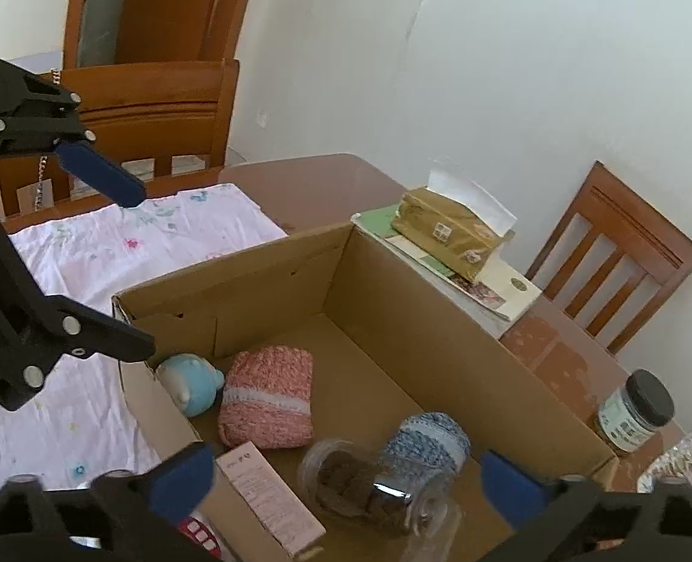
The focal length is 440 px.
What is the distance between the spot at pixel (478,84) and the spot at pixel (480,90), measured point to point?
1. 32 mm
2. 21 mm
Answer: 2
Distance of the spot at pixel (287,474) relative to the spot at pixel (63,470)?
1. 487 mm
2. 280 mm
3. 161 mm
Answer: 3
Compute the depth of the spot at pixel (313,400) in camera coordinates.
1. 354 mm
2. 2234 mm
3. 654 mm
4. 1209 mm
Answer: 1
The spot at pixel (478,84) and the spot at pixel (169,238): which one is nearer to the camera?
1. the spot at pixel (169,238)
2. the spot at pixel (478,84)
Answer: 1
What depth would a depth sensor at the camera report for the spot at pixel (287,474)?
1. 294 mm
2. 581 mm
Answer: 1
